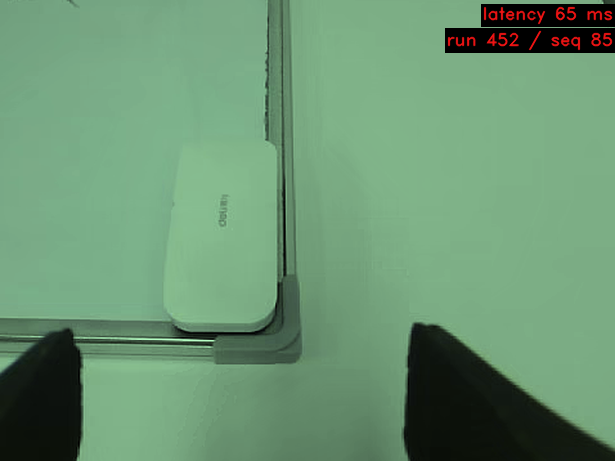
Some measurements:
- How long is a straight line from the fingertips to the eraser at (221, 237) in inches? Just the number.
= 10.2
